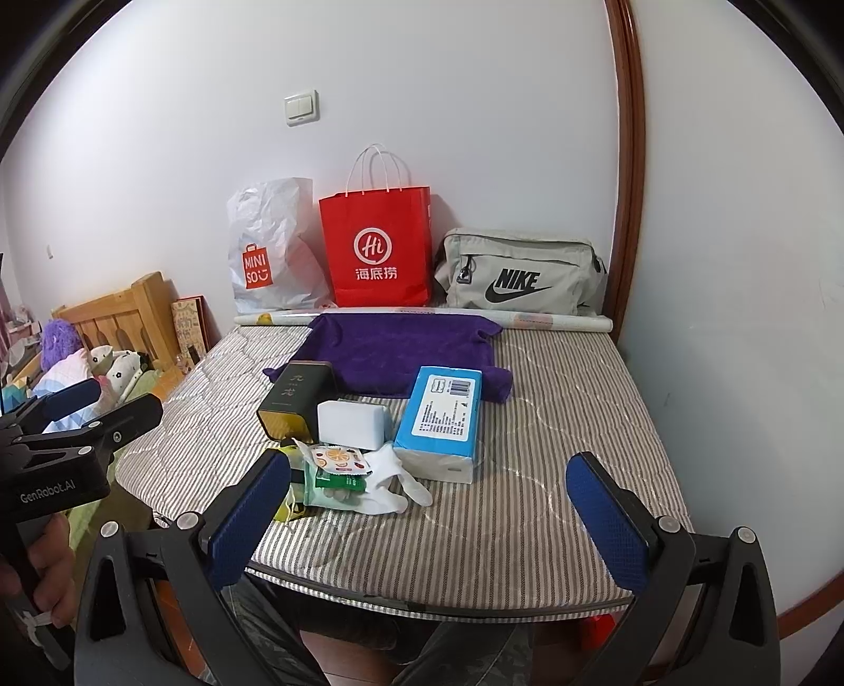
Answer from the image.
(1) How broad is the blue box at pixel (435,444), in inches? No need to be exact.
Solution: About 4 in
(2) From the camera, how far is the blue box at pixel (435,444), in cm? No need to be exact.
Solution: About 35 cm
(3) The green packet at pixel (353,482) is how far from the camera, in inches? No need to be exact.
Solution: About 13 in
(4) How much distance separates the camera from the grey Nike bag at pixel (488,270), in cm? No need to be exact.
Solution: About 66 cm
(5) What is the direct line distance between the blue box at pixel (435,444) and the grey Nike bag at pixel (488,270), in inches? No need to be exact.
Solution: About 17 in
